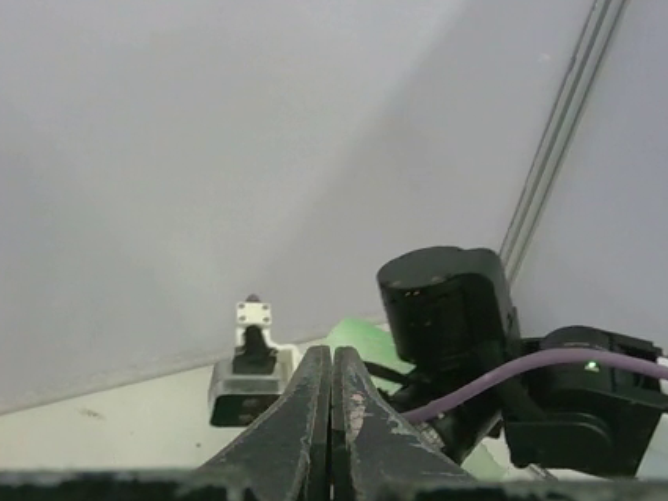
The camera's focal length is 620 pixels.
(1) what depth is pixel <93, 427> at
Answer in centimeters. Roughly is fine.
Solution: 72
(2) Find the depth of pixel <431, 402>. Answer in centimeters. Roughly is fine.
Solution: 34
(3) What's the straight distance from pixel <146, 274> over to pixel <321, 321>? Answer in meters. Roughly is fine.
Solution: 0.30
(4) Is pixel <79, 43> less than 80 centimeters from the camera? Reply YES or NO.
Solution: YES
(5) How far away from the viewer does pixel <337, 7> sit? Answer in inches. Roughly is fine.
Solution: 27
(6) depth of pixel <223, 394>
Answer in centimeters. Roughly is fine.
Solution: 34
